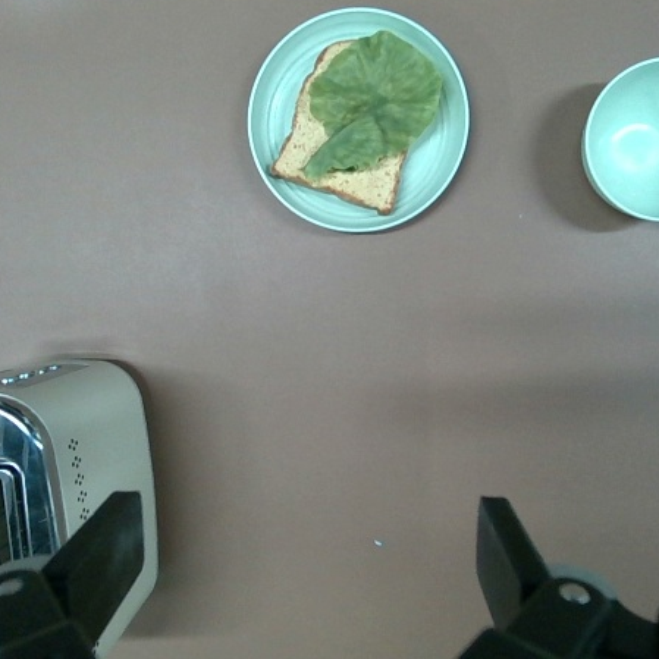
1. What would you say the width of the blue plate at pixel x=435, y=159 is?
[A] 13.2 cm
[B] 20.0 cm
[B] 20.0 cm
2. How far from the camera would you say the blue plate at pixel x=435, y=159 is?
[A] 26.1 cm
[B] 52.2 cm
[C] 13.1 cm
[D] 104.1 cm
[B] 52.2 cm
